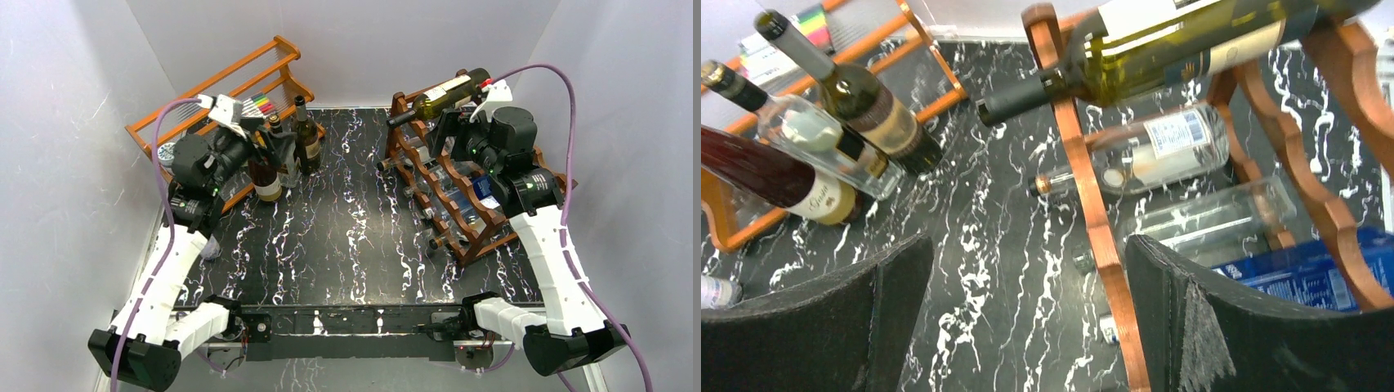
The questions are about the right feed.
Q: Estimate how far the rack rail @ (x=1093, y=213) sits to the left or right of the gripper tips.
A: 4.1cm right
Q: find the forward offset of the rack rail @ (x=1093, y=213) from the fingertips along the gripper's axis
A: 7.2cm
